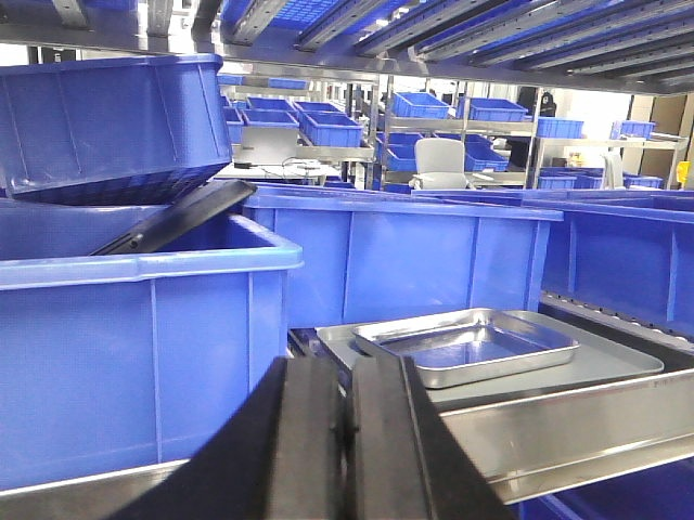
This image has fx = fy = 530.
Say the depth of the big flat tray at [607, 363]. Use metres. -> 0.643 metres
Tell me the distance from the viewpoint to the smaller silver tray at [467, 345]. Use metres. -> 0.708 metres
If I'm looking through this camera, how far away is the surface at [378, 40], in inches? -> 45.7 inches
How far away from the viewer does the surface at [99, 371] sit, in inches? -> 15.6 inches
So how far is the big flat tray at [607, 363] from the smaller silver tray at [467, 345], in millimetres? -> 163 millimetres
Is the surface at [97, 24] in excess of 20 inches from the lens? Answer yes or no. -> Yes
